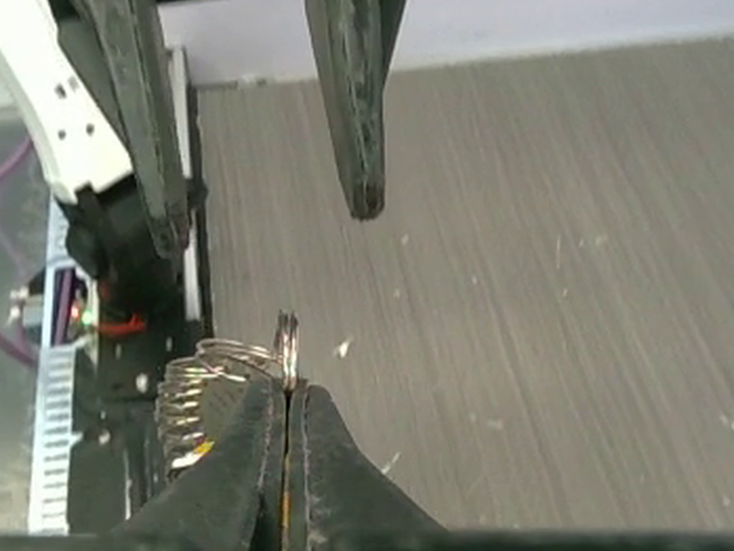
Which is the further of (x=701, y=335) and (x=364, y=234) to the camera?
(x=364, y=234)

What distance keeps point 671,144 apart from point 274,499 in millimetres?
773

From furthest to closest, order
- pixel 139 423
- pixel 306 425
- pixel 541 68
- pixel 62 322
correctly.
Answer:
1. pixel 541 68
2. pixel 62 322
3. pixel 139 423
4. pixel 306 425

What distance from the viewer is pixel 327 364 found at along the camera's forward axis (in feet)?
2.082

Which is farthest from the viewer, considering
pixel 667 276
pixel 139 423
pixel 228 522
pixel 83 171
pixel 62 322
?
pixel 667 276

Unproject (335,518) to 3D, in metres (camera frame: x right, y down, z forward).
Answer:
(-0.003, 0.025, 0.084)

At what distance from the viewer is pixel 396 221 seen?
72.4 cm

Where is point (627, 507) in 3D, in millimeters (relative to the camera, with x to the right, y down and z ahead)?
(178, 160, 575)

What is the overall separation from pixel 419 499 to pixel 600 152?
1.256ft

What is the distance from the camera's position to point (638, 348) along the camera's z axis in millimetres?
654

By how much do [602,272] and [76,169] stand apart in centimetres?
42.3

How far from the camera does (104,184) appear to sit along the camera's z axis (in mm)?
529

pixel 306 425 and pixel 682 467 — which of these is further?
pixel 682 467

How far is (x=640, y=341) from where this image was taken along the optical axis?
0.657 meters

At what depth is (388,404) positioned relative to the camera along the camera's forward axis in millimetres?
616

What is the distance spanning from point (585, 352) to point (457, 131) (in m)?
0.257

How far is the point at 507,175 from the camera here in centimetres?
76.1

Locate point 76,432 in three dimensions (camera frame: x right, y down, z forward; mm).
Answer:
(-214, 115, 589)

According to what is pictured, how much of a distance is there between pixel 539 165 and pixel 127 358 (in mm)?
405

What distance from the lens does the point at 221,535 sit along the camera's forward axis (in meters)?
0.078

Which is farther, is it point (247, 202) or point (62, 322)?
point (247, 202)

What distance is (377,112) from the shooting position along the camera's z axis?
0.146 meters

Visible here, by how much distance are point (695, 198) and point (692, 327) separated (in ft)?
0.455
